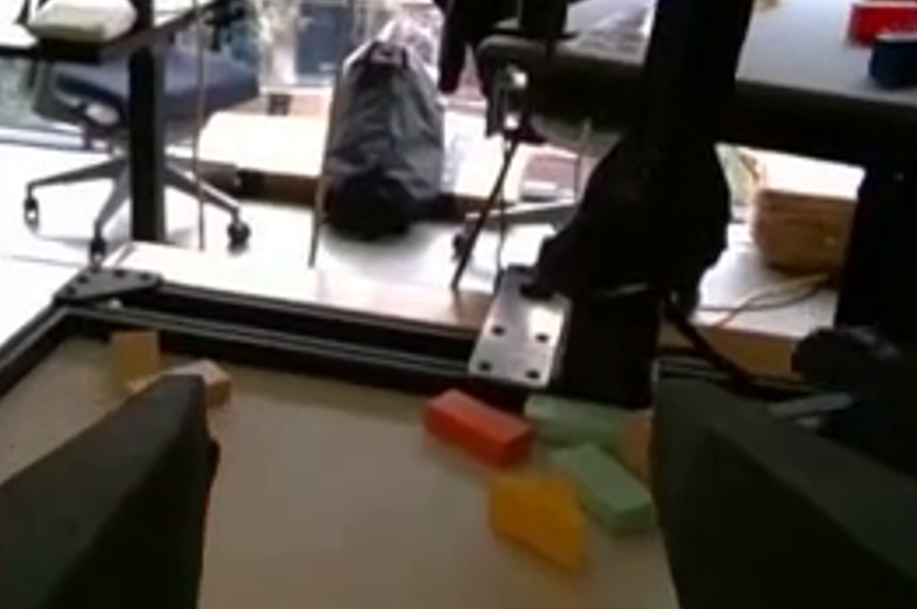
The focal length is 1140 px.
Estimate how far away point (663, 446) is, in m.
0.101
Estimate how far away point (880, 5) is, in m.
1.065
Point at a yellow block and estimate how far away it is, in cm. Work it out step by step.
Position in the image: (533, 495)
Endpoints: (491, 523), (582, 523)
Size in pixels = 582 - 491 = 91 px
Actual size: about 4.8 cm
Distance = focal length * actual size / size in pixels = 1140 * 4.8 / 91 = 60.1 cm
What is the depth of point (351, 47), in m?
3.479
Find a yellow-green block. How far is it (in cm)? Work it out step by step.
Position in the image: (617, 502)
Endpoints: (564, 449), (646, 531)
Size in pixels = sqrt((646 - 564)^2 + (531 - 449)^2) = 116 px
Actual size: about 6.2 cm
Distance = focal length * actual size / size in pixels = 1140 * 6.2 / 116 = 60.9 cm
